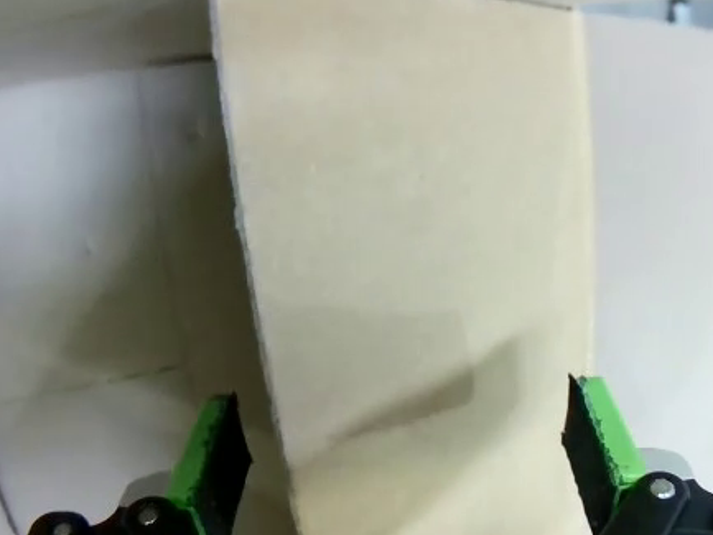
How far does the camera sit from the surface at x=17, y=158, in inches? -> Somewhere near 7.7 inches.
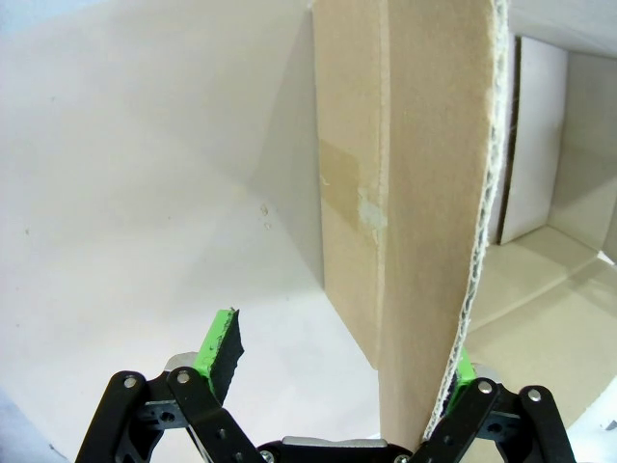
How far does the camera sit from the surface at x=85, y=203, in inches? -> Somewhere near 8.6 inches.
